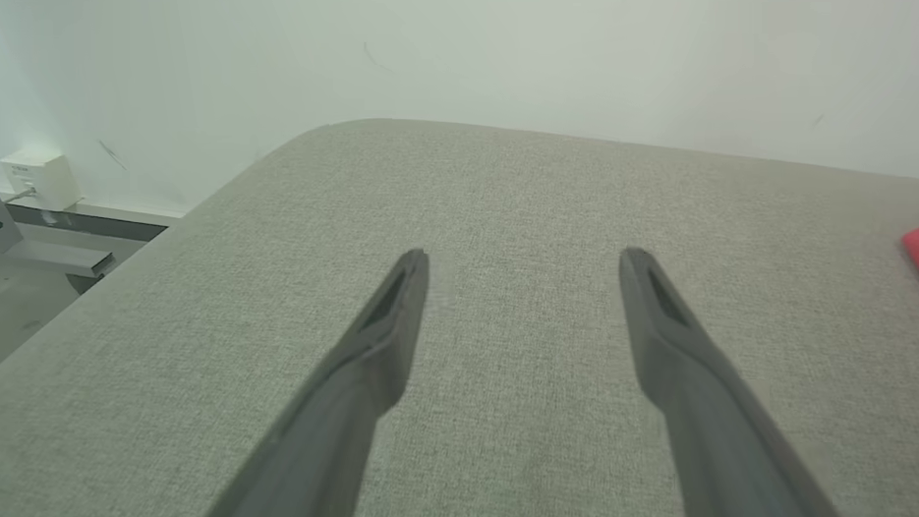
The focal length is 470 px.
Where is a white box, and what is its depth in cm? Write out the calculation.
Location: (38, 175)
Edge pixels: (26, 147), (58, 211)
Size in pixels = √((58 − 26)² + (211 − 147)²) = 72 px
Physical size ≈ 11.3 cm
Distance = focal length × physical size ÷ size in pixels = 470 × 11.3 ÷ 72 = 73.8 cm
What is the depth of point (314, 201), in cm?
34.3
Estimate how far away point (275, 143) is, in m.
0.685
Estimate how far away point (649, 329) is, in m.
0.086
